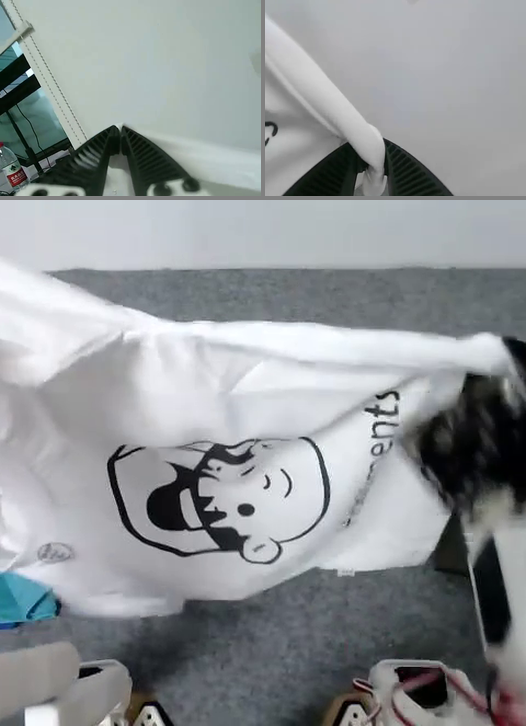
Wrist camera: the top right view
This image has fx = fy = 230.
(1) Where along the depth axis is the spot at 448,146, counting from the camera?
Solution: about 21.2 in
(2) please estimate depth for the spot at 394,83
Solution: about 17.8 in
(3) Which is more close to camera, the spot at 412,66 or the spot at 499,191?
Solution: the spot at 412,66
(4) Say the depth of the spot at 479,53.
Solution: about 18.5 in
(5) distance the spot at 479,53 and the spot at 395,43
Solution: about 6.8 in
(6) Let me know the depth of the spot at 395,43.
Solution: about 16.9 in
